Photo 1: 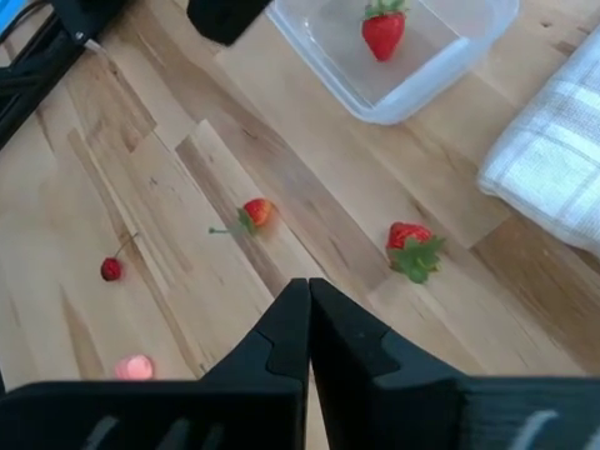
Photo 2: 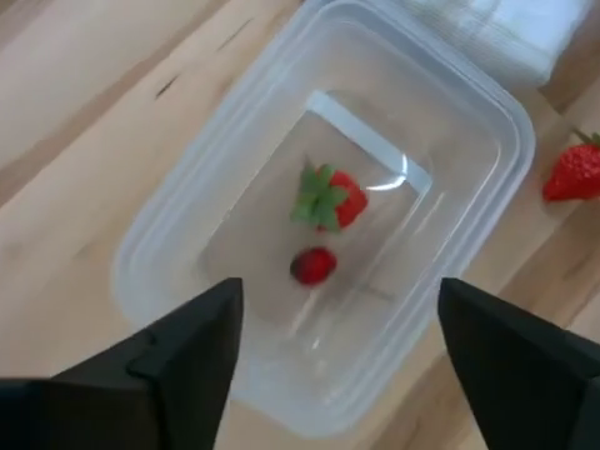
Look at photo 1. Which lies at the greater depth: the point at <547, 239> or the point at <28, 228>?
My answer is the point at <28, 228>.
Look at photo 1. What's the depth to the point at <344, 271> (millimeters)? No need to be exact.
Its depth is about 309 mm.
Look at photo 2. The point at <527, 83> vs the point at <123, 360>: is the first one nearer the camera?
No
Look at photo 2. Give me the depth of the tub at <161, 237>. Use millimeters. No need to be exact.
The depth is 175 mm.
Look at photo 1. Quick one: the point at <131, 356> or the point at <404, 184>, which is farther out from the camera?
The point at <131, 356> is further away.
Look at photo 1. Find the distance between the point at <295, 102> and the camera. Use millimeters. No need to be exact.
Roughly 356 mm from the viewpoint.
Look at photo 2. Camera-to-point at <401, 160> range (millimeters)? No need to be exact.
That's 227 mm.
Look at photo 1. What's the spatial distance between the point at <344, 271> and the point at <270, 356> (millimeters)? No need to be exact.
Best guess: 248 mm.
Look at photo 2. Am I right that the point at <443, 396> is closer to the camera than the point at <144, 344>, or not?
No
